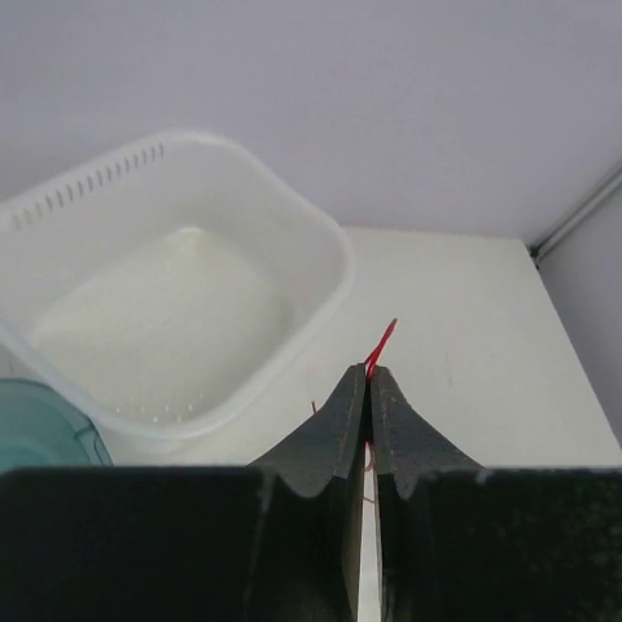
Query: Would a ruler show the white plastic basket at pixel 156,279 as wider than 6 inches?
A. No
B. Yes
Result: B.
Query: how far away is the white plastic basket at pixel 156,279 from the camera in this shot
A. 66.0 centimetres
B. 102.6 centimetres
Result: A.
